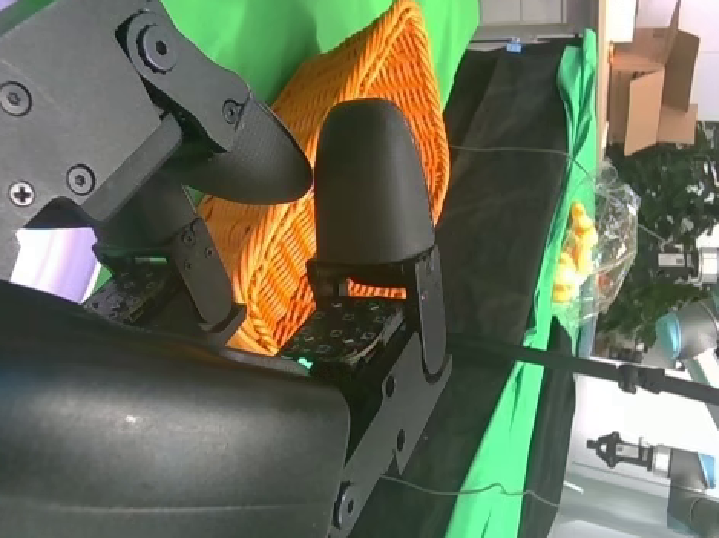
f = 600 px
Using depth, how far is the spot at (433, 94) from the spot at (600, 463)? approximately 1.22 metres
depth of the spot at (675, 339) approximately 1.52 metres
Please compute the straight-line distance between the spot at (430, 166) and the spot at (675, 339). approximately 1.26 metres
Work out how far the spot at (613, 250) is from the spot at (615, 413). approximately 0.56 metres
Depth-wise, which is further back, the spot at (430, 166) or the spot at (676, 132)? the spot at (676, 132)
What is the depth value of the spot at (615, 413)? approximately 1.51 metres
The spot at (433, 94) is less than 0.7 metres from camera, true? yes
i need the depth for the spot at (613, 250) approximately 1.14 metres
